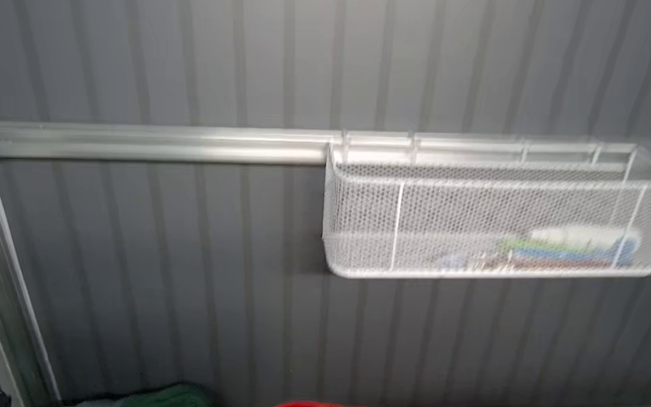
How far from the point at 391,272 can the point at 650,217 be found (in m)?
0.306

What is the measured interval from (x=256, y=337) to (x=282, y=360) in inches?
2.45

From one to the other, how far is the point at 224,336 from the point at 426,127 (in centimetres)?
41.0

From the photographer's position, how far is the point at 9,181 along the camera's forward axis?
493 mm

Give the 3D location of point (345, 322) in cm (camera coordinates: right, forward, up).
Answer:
(3.2, 62.4, -17.5)

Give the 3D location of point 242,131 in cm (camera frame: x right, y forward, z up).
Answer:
(-10.2, 49.5, 8.1)

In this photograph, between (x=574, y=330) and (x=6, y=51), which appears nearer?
(x=6, y=51)

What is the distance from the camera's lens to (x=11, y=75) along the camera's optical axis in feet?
1.486

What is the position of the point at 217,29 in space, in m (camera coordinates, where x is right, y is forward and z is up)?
(-0.121, 0.456, 0.180)

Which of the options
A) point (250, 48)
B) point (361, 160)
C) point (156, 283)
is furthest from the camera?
point (156, 283)

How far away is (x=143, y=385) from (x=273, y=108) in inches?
18.29

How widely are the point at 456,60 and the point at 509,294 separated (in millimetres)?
352

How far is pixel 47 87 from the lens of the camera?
46.2 centimetres

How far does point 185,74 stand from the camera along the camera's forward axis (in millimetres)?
471

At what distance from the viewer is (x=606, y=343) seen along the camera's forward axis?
2.284ft

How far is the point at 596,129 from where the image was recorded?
544mm

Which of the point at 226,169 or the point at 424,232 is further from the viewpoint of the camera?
the point at 226,169

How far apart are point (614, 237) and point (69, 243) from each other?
0.697m

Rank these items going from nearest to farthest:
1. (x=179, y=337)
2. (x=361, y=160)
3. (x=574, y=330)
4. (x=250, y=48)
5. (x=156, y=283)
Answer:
(x=250, y=48) → (x=361, y=160) → (x=156, y=283) → (x=179, y=337) → (x=574, y=330)

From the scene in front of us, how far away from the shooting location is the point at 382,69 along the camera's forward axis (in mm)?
488

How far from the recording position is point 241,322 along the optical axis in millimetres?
605

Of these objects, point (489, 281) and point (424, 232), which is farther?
point (489, 281)

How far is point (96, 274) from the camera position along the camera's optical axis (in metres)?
0.551
